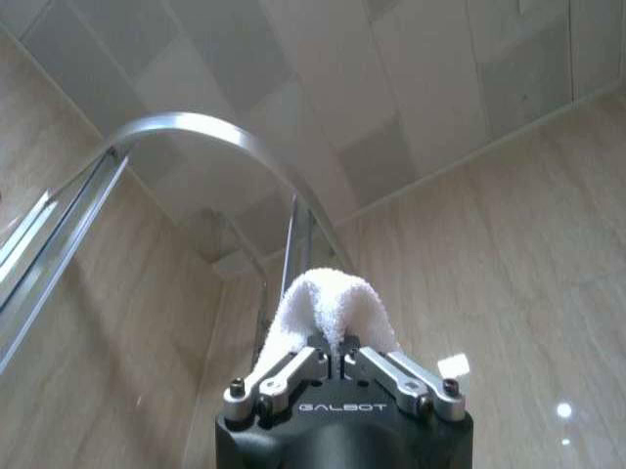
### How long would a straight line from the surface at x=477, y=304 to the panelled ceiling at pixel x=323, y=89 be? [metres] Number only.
0.833

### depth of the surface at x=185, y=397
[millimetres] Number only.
1475

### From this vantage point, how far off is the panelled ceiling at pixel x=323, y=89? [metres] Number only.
1.274

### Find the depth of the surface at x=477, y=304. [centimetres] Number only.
108.6

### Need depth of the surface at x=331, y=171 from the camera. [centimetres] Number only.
148.5

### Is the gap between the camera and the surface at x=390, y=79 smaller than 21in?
no

